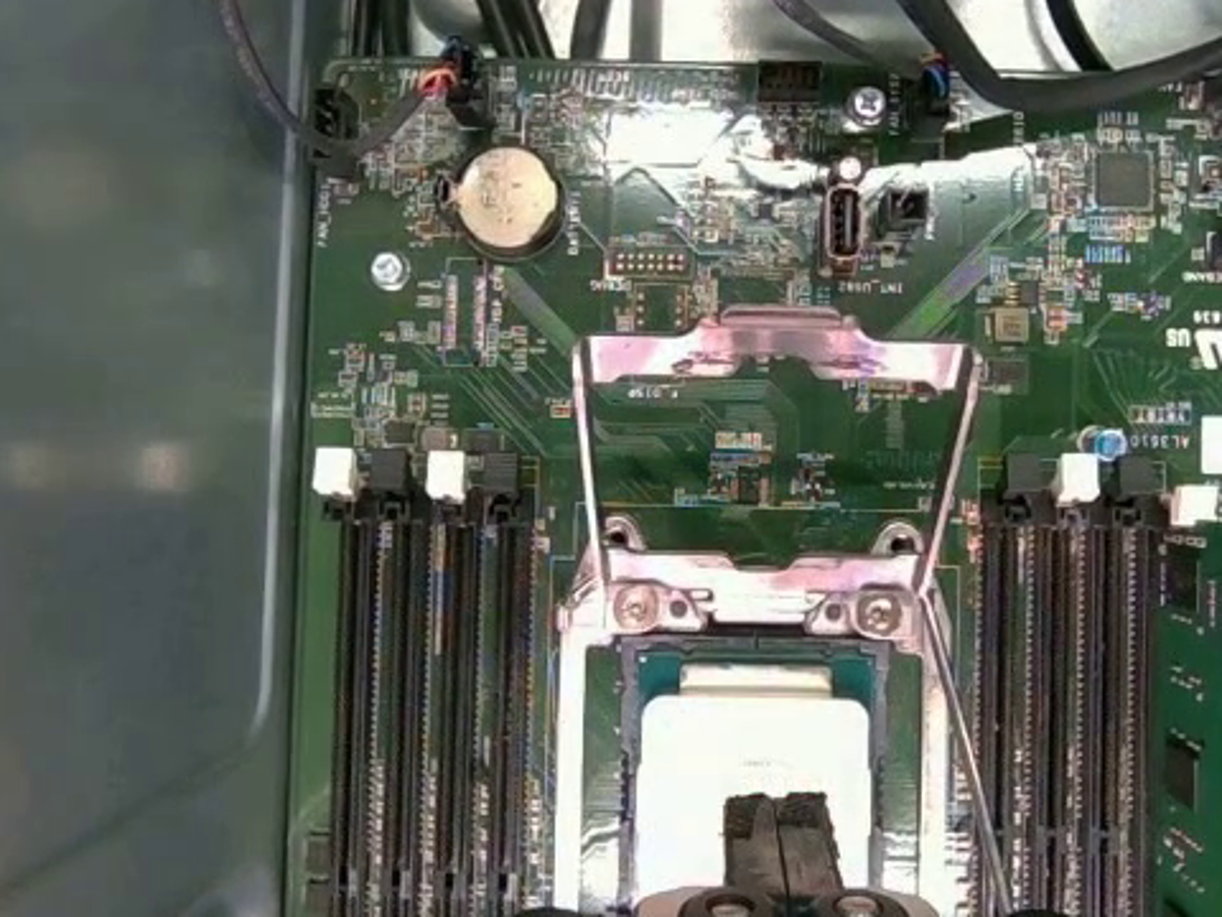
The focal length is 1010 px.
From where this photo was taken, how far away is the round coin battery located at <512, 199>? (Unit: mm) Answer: 196 mm
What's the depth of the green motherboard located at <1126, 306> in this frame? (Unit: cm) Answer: 20.2 cm
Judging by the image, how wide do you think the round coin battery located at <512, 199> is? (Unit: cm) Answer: 2.0 cm
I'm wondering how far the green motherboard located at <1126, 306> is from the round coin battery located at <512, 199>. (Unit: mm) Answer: 124 mm
